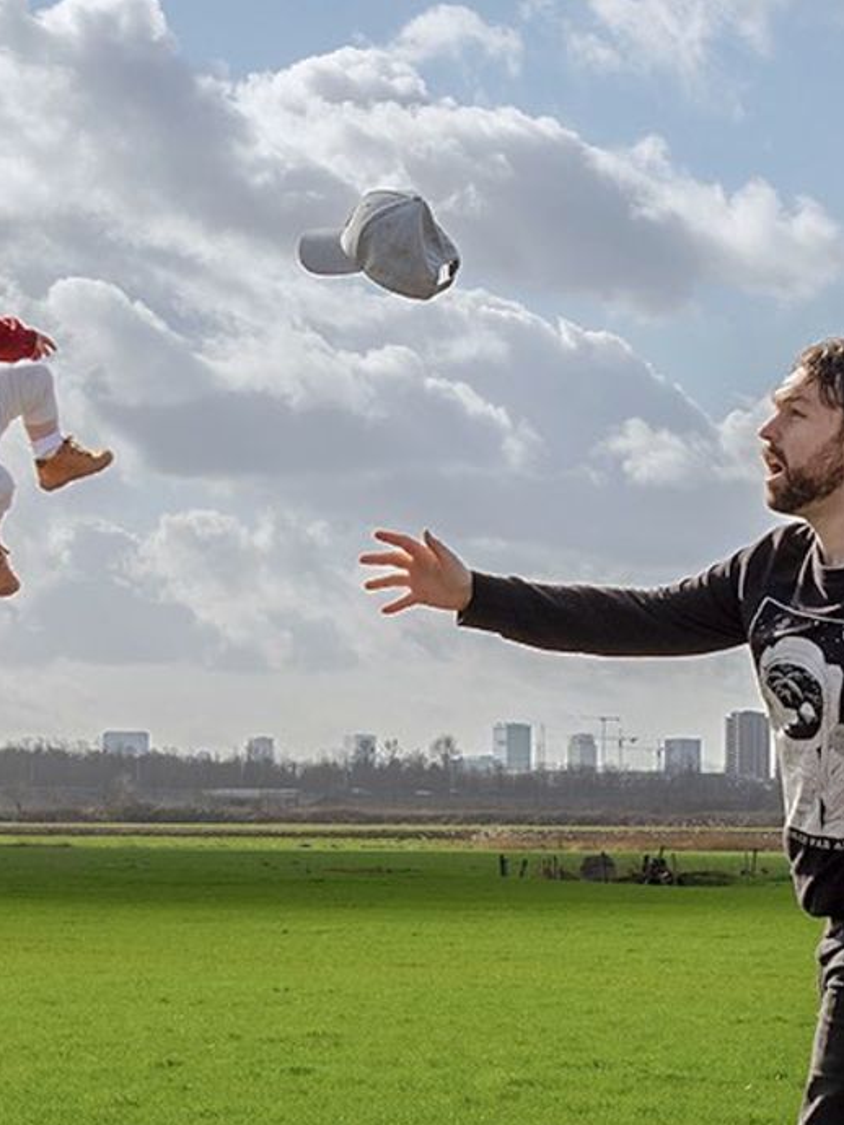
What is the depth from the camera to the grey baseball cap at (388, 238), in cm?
524.6
